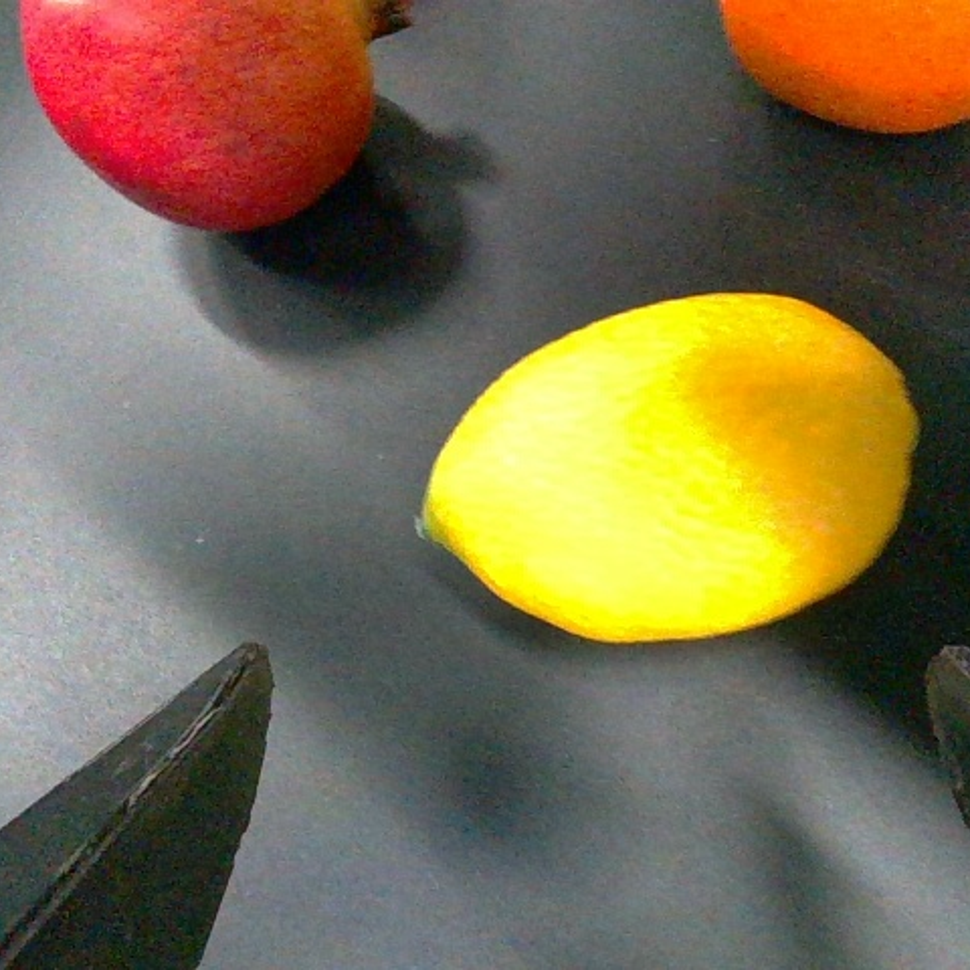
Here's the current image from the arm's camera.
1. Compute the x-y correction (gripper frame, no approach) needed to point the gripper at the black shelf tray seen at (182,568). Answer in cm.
The in-plane displacement from the gripper axis to the black shelf tray seen at (182,568) amounts to 8.9cm left and 3.9cm down.
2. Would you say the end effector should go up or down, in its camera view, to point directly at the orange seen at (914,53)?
Up.
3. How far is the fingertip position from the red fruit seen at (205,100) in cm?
My estimate: 14.0cm.
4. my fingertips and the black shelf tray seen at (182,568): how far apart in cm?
12.4cm from the fingertips.
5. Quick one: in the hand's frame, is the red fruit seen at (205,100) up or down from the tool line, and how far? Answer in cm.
The up/down offset of the red fruit seen at (205,100) from the tool axis, in gripper coordinates, is 5.8cm up.
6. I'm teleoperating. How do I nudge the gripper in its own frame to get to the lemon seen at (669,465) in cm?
1.3cm right, 1.4cm up and 3.0cm forward, relative to the hand.
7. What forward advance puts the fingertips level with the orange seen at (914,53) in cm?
Something like 10.3cm.
